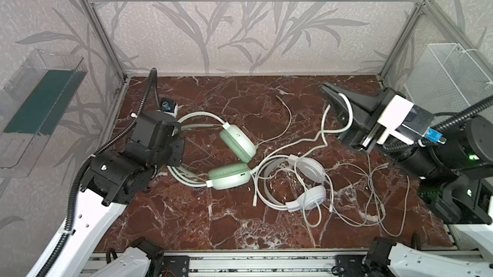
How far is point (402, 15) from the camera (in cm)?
105.3
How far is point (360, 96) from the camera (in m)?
0.385
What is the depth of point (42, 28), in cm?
79.1
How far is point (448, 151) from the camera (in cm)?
34.6
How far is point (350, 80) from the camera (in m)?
1.224
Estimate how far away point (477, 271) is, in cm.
50.7
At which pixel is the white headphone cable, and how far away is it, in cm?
(354, 195), 89.3 cm
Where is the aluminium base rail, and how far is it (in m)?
(314, 270), 0.767 m
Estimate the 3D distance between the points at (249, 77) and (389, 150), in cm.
88.2
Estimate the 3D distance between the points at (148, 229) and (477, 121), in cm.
83.6
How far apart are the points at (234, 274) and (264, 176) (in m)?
0.282
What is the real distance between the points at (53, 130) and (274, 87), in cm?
81.2
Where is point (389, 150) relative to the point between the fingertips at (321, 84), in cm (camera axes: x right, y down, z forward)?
9.5, 9.5, -1.2
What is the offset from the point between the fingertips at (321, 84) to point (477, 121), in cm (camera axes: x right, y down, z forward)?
17.6, 5.0, -6.7
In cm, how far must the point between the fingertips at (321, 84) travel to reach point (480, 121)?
19.9
